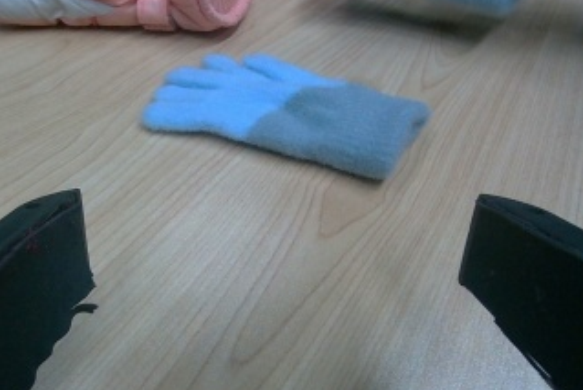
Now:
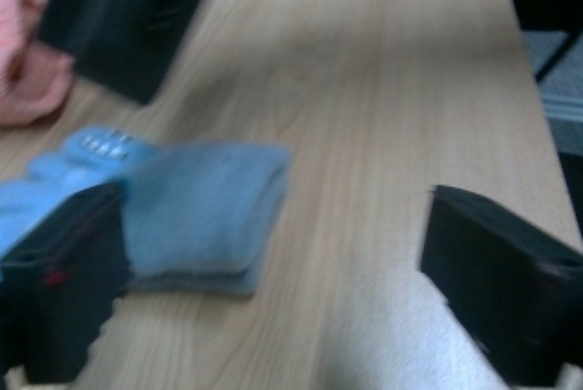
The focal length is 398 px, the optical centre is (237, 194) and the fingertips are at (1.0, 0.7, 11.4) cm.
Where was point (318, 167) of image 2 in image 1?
[457, 119]
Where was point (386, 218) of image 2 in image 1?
[516, 169]
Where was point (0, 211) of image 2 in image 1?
[173, 82]
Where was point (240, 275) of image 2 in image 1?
[374, 179]
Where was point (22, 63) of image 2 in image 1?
out of view
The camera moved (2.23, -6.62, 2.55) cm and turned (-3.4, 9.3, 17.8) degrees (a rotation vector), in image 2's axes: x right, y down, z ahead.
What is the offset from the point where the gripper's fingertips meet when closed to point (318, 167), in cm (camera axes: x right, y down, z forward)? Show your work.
In image 1: (457, 119)
Lens distortion: small
Without the rotation = (457, 119) rotated by (3.4, -9.3, -17.8) degrees = (348, 49)
Shift in y = 49 - 167 = -118 px
Pixels from centre = 49 - 194 = -145 px
Depth = (focal length × move down - pixels from centre × move ahead) / shift = (398 × (-6.62) - (-145) × 2.55) / (-118) = (-2634.76 - (-369.75)) / (-118) = -2265.01 / (-118) = 19.2 cm
Right of the camera = (x - centre x) × depth / focal length = (318 - 237) × 19.2 / 398 = 3.9 cm
Down from the camera = (y - centre y) × depth / focal length = (167 - 194) × 19.2 / 398 = -1.3 cm
From the fingertips = (right, down, depth) - fingertips = (3.9, -1.3, 19.2) - (1.0, 0.7, 11.4) = (2.9, -2.0, 7.8) cm
Between the fingers? no
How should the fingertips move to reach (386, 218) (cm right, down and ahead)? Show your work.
In image 1: (516, 169)
Lens distortion: small
Without the rotation = (516, 169) rotated by (3.4, -9.3, -17.8) degrees = (410, 81)
Shift in y = 81 - 218 = -137 px
Pixels from centre = 81 - 194 = -113 px
Depth = (focal length × move down - pixels from centre × move ahead) / shift = (398 × (-6.62) - (-113) × 2.55) / (-137) = (-2634.76 - (-288.15)) / (-137) = -2346.61 / (-137) = 17.1 cm
Right of the camera = (x - centre x) × depth / focal length = (386 - 237) × 17.1 / 398 = 6.4 cm
Down from the camera = (y - centre y) × depth / focal length = (218 - 194) × 17.1 / 398 = 1.0 cm
From the fingertips = (right, down, depth) - fingertips = (6.4, 1.0, 17.1) - (1.0, 0.7, 11.4) = (5.4, 0.3, 5.7) cm
Between the fingers? no
